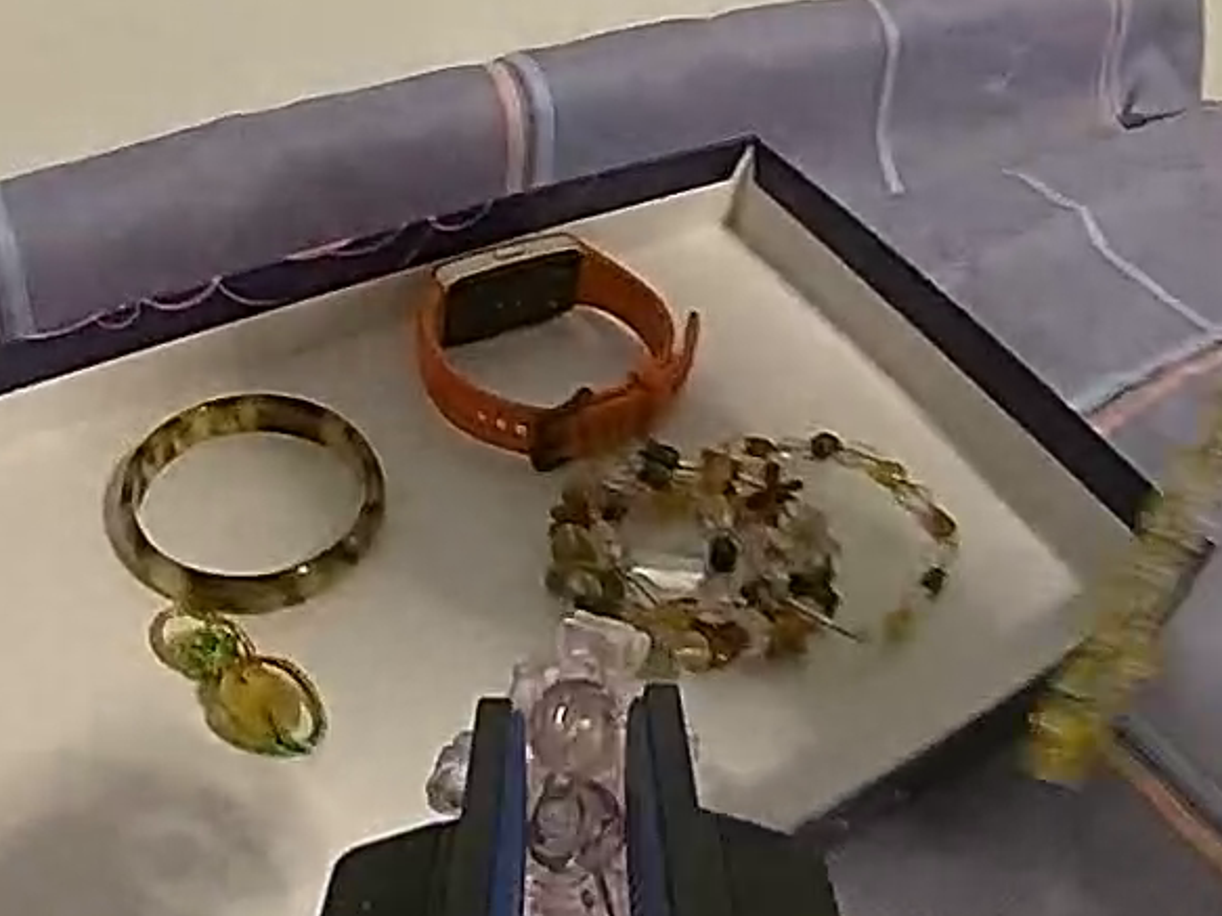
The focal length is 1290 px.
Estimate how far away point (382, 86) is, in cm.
39.1
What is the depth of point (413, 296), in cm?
34.2
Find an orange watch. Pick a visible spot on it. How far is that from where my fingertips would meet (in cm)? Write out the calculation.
Where the fingertips would meet: at (560, 749), depth ≈ 13.1 cm
Orange watch: at (518, 288), depth ≈ 34.0 cm
Ahead = object depth - fingertip depth = 34.0 - 13.1 = 20.9 cm
Right of the fingertips ≈ -1.1 cm
Down from the fingertips ≈ -6.9 cm
Straight-line distance = sqrt(ahead^2 + right^2 + down^2) = sqrt(20.9^2 + (-1.1)^2 + (-6.9)^2) = 22.0 cm
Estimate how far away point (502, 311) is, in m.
0.341
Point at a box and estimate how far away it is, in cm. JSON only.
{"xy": [30, 847], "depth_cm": 22.6}
